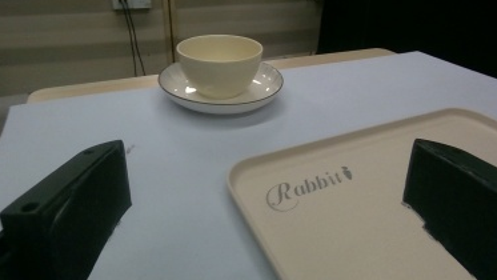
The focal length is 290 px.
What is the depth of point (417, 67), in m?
0.582
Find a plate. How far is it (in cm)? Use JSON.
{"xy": [265, 87], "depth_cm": 42.7}
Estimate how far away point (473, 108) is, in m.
0.438
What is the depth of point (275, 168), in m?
0.294
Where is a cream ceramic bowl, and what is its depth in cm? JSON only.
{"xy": [212, 71], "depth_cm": 36.1}
